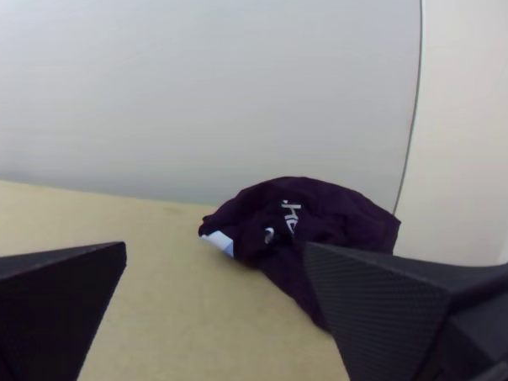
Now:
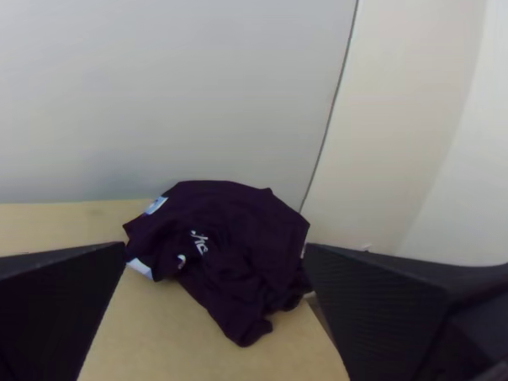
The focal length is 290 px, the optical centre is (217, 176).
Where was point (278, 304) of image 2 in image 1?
hidden
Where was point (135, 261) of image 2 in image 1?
[217, 233]
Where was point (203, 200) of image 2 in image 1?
[295, 178]
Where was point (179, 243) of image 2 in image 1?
[269, 213]
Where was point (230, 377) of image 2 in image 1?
[317, 367]
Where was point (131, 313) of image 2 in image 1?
[201, 289]
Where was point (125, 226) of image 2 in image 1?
[206, 218]
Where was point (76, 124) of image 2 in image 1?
[167, 124]
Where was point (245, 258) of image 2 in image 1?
[340, 226]
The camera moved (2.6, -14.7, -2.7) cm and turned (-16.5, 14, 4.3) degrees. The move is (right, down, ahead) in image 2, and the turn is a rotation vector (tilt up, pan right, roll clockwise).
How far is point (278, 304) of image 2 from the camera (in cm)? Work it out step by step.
In image 1: hidden, so can't triangulate
Depth by eye ≈ 33.9 cm
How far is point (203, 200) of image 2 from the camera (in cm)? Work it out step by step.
In image 1: (295, 178)
Lens distortion: small
Without the rotation = (295, 178) rotated by (16.5, -14, -4.3) degrees = (220, 90)
Disparity in y = 90 - 200 = -110 px
Pixels from centre = 90 - 176 = -86 px
Depth = (focal length * move down - pixels from centre * move ahead) / disparity = (290 * (-14.7) - (-86) * (-2.7)) / (-110) = (-4263 - 232.2) / (-110) = -4495.2 / (-110) = 40.9 cm
